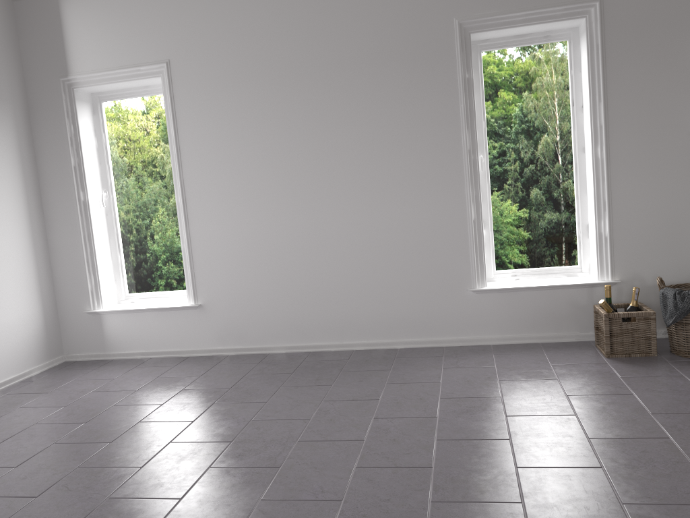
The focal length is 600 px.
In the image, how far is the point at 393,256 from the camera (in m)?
3.98

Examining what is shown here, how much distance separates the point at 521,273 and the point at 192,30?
2.78 metres

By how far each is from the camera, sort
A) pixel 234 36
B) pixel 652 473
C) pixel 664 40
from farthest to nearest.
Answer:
pixel 234 36 > pixel 664 40 > pixel 652 473

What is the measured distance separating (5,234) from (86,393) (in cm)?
129

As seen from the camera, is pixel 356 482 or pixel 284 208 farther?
pixel 284 208

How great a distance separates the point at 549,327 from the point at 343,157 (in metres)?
1.73

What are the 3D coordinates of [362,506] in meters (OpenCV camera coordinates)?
(0.06, 0.84, 2.04)

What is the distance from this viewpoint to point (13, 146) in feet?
13.7

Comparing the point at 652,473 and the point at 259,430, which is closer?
the point at 652,473

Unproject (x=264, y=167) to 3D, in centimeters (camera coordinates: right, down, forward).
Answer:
(-55, -62, 408)

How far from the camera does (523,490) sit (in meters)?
2.04

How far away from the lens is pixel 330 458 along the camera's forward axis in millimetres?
2428

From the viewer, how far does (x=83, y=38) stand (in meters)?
4.21

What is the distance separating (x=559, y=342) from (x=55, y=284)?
3623 mm

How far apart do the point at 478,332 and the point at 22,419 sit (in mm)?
2754

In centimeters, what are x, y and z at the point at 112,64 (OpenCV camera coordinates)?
(-163, -136, 419)

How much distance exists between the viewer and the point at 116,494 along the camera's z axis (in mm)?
2284

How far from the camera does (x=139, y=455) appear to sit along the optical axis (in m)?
2.64

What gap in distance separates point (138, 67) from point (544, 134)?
110 inches

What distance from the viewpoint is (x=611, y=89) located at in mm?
3612

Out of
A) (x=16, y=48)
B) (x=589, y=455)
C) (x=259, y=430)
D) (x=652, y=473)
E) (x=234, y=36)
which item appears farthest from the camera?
(x=16, y=48)

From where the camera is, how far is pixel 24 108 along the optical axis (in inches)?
170
